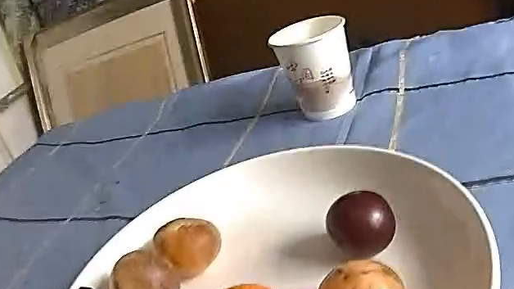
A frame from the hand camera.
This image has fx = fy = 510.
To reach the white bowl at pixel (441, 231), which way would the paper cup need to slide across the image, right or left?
right
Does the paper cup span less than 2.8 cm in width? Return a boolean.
false
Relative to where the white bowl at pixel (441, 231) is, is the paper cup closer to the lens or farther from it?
farther
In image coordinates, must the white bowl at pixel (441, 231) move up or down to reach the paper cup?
up
